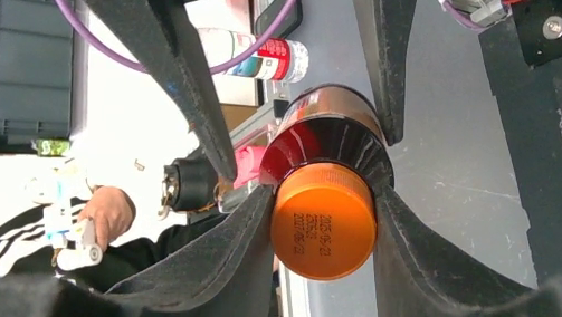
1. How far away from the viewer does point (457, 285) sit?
3.3 centimeters, roughly.
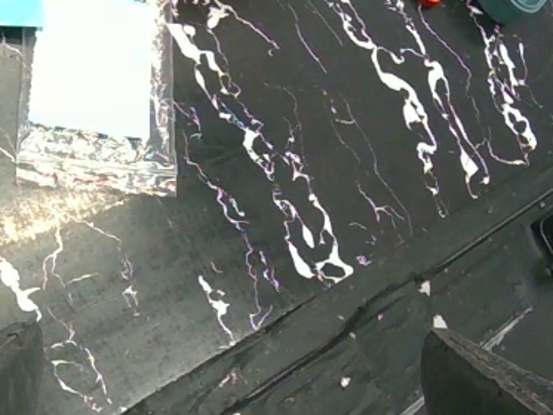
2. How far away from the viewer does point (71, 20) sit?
37.2 centimeters, roughly.
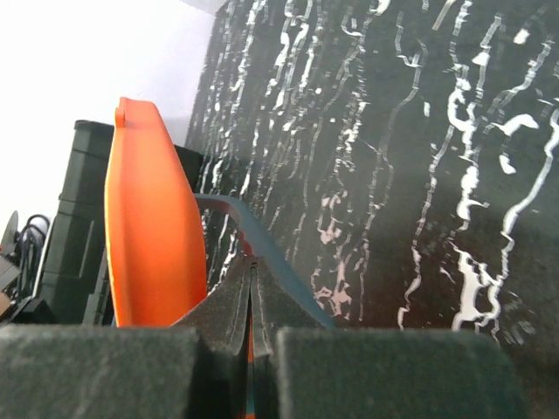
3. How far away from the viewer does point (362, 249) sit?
26.9 centimeters, roughly.
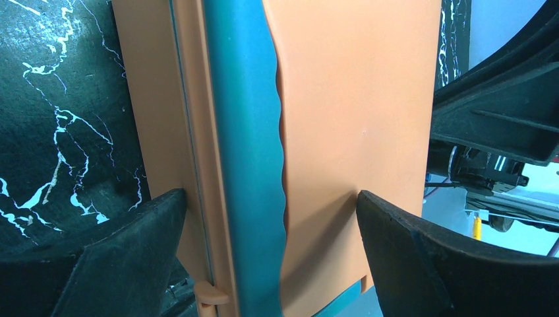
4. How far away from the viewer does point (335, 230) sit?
14.2 centimeters, roughly.
